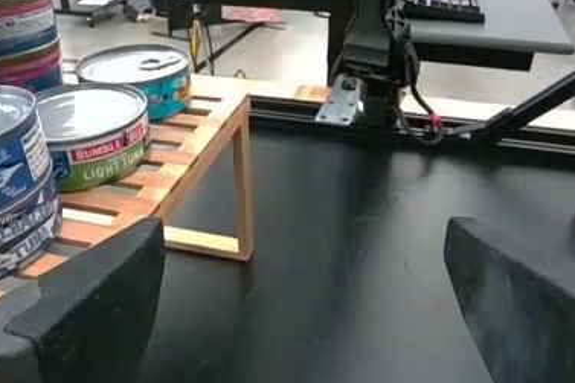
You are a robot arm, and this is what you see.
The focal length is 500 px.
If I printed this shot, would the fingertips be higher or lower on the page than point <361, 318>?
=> Higher.
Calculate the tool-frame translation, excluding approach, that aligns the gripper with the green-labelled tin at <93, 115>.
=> Left 111 mm / down 25 mm.
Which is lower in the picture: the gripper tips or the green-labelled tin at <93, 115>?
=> The gripper tips.
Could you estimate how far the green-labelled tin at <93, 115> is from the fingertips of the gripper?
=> Roughly 219 mm.
